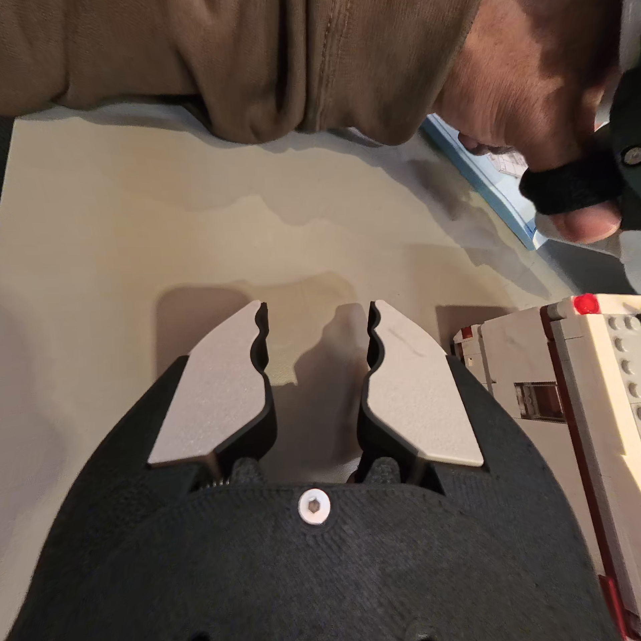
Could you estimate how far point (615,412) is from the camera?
~9.1 cm
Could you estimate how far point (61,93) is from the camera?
~14.6 cm
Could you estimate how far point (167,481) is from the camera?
~5.8 cm
